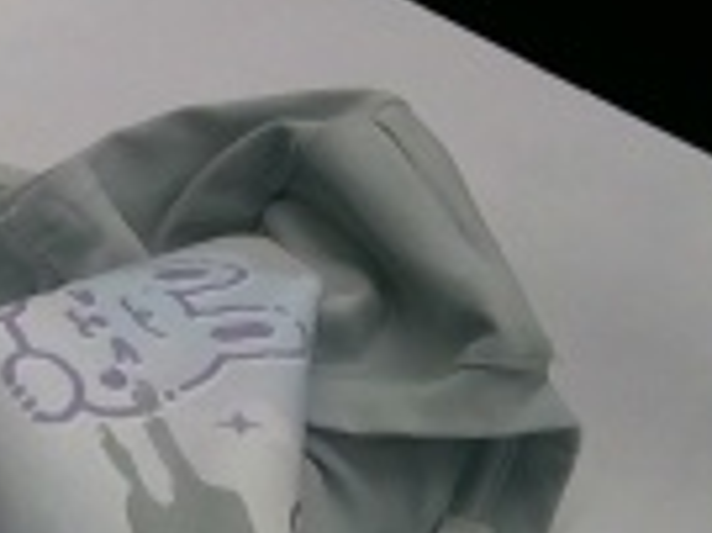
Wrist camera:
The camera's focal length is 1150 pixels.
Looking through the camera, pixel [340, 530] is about 284 mm away.
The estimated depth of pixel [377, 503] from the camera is 291 mm.
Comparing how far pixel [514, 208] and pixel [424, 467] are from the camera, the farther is pixel [514, 208].
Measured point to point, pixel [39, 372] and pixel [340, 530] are 96 mm apart.
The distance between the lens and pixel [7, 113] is 408 mm.
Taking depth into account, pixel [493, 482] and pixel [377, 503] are 31 mm apart.
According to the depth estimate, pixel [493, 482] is 302 mm from the camera.
